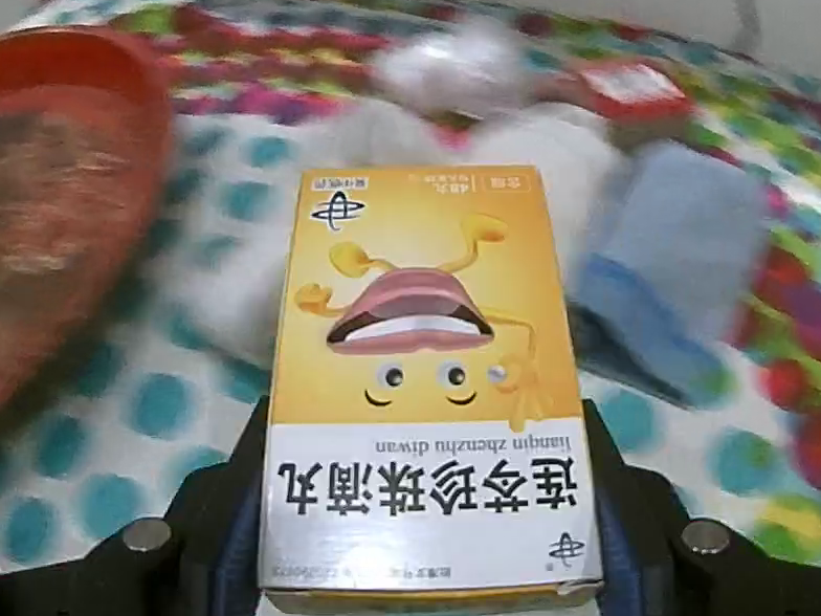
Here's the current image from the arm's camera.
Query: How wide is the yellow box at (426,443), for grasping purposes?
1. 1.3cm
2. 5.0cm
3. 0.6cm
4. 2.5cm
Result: 2. 5.0cm
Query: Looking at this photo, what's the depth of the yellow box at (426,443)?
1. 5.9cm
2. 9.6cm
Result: 2. 9.6cm
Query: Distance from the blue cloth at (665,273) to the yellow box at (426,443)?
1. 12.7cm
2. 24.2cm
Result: 1. 12.7cm
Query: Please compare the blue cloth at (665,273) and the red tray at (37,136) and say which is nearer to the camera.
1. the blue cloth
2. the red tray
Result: 1. the blue cloth
